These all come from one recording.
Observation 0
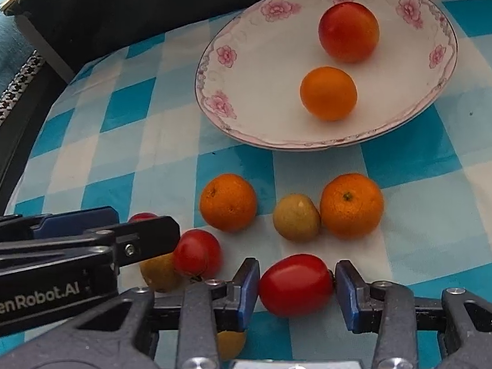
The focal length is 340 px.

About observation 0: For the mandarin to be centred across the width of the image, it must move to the left.
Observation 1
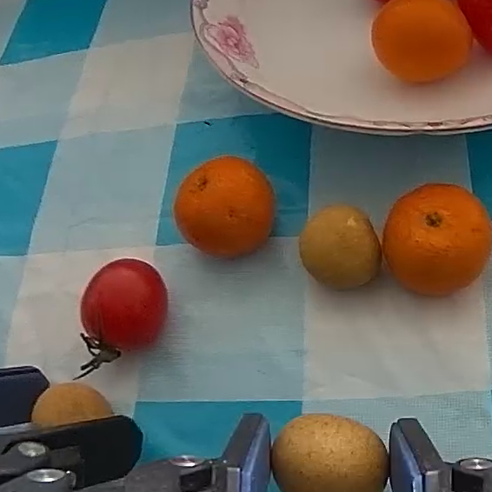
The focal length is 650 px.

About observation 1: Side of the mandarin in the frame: right.
